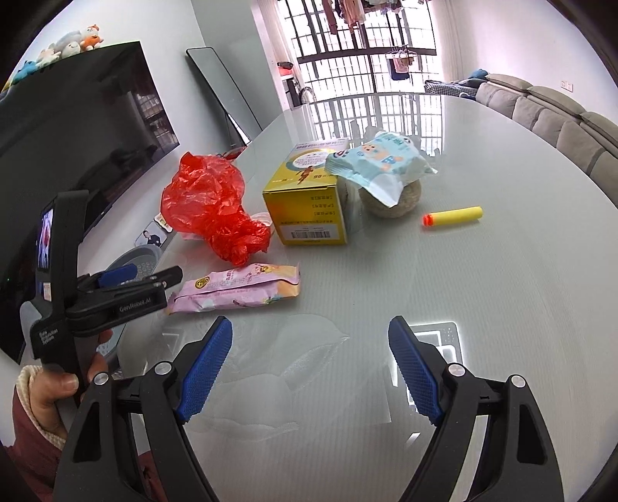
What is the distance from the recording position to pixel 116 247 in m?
0.855

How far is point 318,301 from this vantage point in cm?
19.0

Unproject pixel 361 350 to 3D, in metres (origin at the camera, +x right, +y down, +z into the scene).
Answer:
(0.036, 0.060, 0.154)

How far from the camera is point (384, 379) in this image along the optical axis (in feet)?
0.447

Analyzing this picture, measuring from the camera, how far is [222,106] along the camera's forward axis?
1.511m

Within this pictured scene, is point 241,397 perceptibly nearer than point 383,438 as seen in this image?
No

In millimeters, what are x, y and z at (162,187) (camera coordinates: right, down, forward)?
(-871, -452, 1166)

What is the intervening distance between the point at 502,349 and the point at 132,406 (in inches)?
8.38

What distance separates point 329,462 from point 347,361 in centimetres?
7.2

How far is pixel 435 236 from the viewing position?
0.684ft

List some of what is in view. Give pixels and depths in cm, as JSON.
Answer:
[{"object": "pink wrapper", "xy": [236, 291], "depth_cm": 19.3}]

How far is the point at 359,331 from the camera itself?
16.4cm

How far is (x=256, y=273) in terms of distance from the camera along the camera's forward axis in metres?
0.196

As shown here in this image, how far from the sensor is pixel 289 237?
0.230 m

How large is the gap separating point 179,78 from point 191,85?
17.6cm

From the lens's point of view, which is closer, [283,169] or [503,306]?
[503,306]

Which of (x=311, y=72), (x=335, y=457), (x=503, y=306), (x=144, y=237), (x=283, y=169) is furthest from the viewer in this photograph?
(x=311, y=72)

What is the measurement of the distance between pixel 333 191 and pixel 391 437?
7.05 inches
